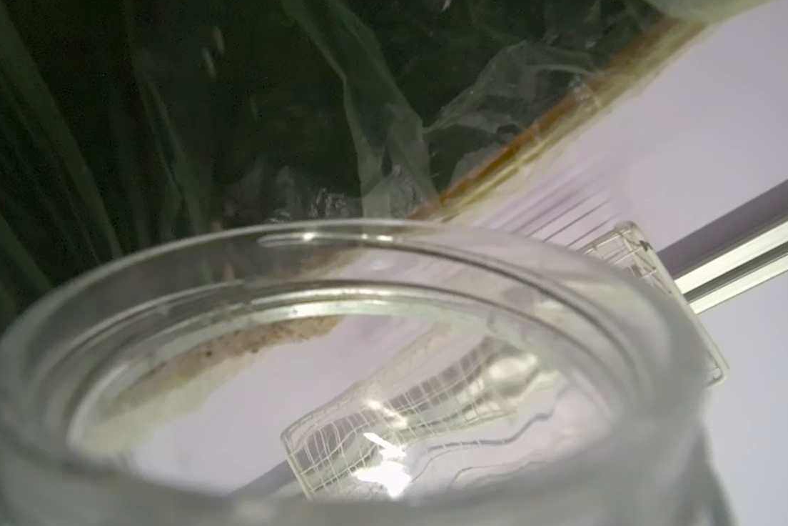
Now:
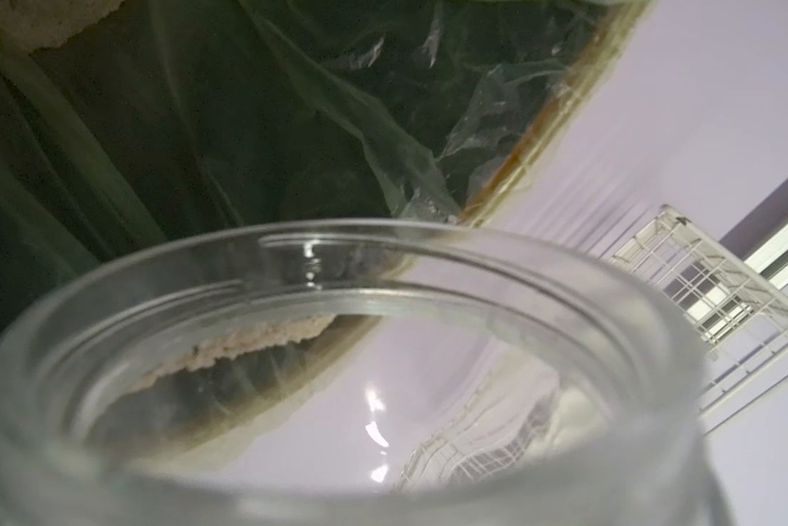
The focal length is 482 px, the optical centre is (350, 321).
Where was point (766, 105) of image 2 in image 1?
[752, 122]
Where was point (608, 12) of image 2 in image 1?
[662, 21]
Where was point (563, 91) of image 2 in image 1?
[584, 96]
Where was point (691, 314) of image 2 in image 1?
hidden
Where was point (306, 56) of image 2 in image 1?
out of view
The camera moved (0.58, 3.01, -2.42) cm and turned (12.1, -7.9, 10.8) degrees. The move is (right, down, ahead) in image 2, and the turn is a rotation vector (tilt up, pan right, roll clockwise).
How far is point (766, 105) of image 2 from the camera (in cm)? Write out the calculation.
Match in image 1: (752, 122)
Lens distortion: small, but non-square pixels can throw off triangulation
Depth by eye ≈ 35.8 cm
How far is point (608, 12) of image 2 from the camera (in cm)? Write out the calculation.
Match in image 1: (662, 21)
Lens distortion: small, but non-square pixels can throw off triangulation
Depth by eye ≈ 16.4 cm
